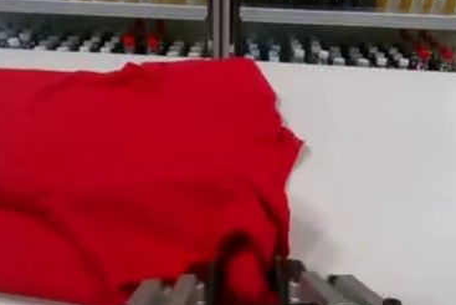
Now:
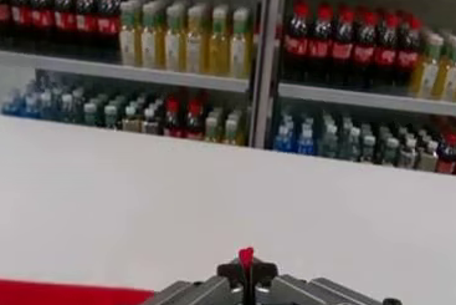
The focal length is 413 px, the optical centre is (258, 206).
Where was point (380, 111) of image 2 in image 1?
[349, 31]
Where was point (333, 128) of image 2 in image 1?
[301, 53]
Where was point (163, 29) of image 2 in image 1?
out of view
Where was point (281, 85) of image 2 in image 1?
[242, 8]
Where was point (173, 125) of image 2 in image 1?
hidden
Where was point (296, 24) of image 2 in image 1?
out of view
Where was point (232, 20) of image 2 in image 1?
out of view
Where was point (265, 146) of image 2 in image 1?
hidden
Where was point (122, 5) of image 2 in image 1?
out of view
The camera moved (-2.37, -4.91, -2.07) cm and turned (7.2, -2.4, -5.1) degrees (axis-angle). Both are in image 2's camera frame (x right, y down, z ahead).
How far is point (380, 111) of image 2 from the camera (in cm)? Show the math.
In image 1: (349, 31)
Lens distortion: small
Corrected for the turn = (349, 31) rotated by (-7.2, 2.4, 5.1) degrees = (376, 97)
Shift in y = 97 − 111 = -14 px
Pixels from centre = 97 − 206 = -109 px
Depth = (focal length × move down − pixels from centre × move ahead) ÷ shift = (413 × (-4.91) − (-109) × (-2.07)) ÷ (-14) = (-2027.83 − 225.63) ÷ (-14) = -2253.46 ÷ (-14) = 161.0 cm
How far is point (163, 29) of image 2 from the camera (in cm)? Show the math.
In image 1: out of view, so can't triangulate
Depth ≈ 133.7 cm
